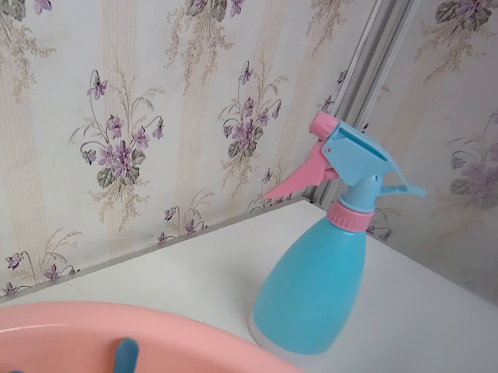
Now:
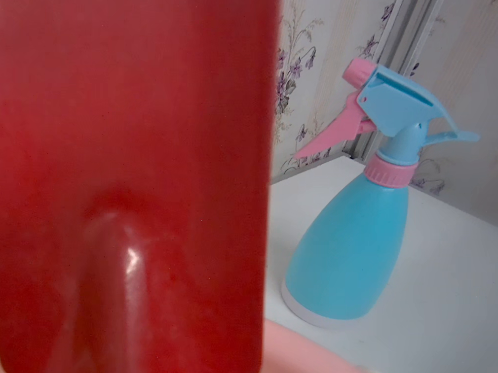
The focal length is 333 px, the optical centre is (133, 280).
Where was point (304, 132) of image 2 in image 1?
[270, 175]
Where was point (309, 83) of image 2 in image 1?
[274, 131]
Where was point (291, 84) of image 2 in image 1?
[259, 130]
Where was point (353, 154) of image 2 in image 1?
[312, 199]
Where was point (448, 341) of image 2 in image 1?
out of view
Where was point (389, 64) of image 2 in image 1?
[345, 122]
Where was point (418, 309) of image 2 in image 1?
[373, 347]
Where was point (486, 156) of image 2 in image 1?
[426, 210]
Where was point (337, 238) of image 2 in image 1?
[302, 276]
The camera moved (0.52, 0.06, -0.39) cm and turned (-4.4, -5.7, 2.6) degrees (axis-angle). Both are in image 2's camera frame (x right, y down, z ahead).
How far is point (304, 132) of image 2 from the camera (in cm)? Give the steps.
Same point in image 1: (270, 175)
Lens distortion: small, but non-square pixels can throw off triangulation
Estimated depth ≈ 54.6 cm
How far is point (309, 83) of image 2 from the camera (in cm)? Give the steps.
Same point in image 1: (274, 131)
Lens distortion: small, but non-square pixels can throw off triangulation
Estimated depth ≈ 49.3 cm
